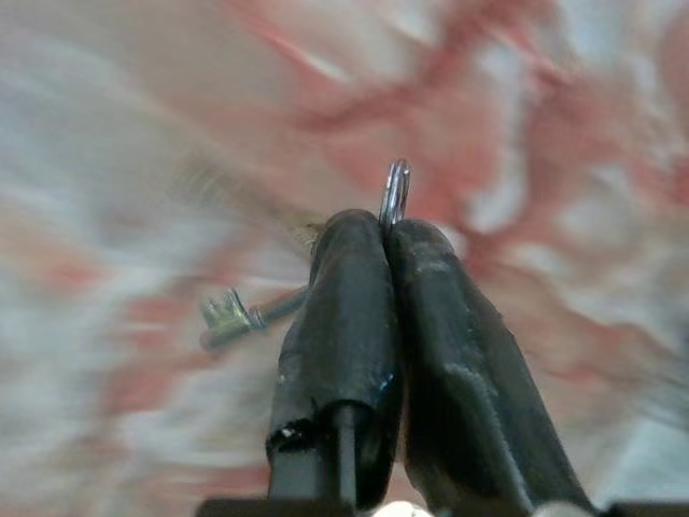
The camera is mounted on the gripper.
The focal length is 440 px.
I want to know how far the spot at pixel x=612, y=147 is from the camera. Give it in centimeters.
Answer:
About 20 centimeters.
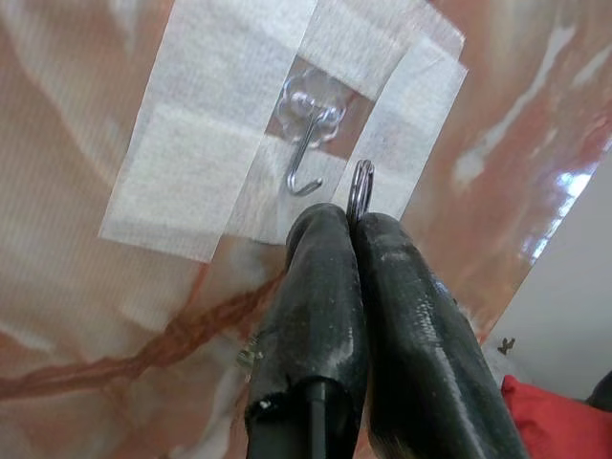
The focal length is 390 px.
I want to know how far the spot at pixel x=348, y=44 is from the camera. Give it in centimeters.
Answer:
About 12 centimeters.
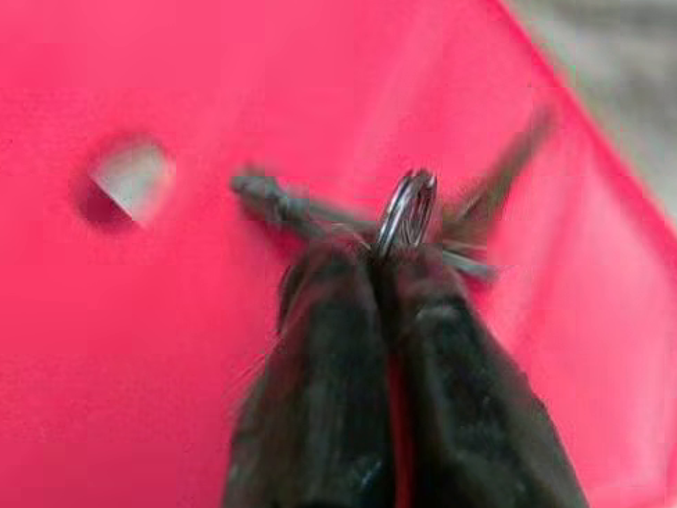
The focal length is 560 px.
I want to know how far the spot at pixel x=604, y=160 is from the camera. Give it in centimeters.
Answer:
About 16 centimeters.
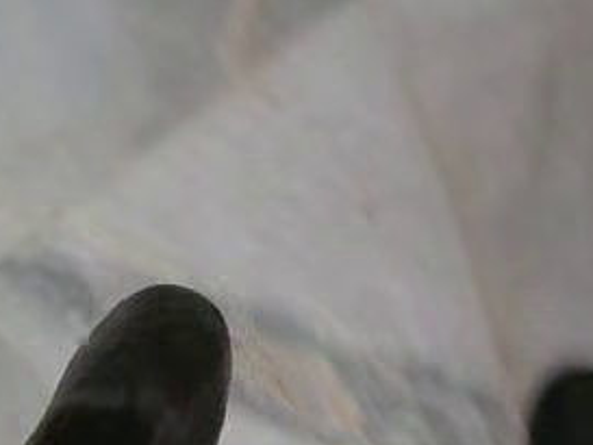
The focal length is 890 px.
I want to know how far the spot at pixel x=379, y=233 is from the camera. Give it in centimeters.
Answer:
About 64 centimeters.
